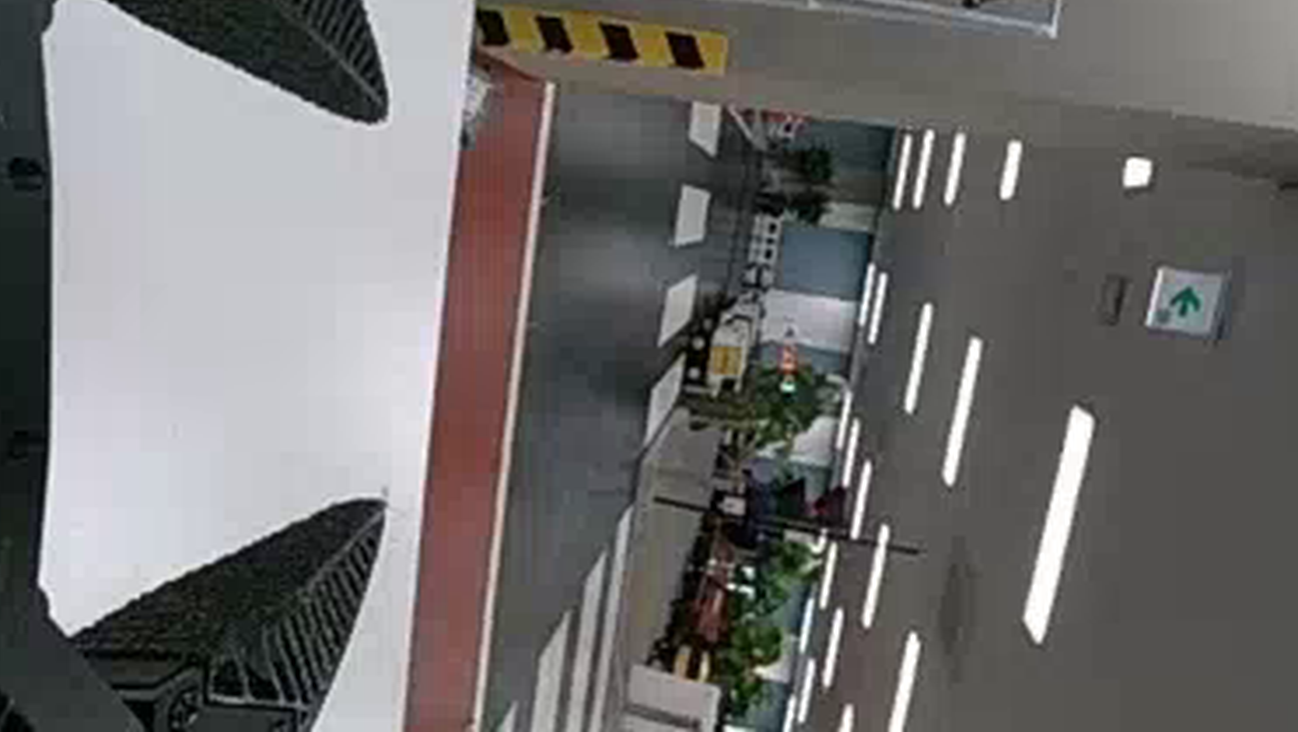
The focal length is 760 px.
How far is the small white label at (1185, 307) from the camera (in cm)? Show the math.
Actual size ≈ 21.0 cm
Endpoints: (1182, 330), (1190, 274)
Size in the image = √((1190 − 1182)² + (330 − 274)²) = 57 px
Depth = focal length × actual size ÷ size in the image = 760 × 21.0 ÷ 57 = 280.0 cm
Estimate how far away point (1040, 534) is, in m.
4.414
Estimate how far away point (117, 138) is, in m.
0.295
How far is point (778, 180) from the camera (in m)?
14.130
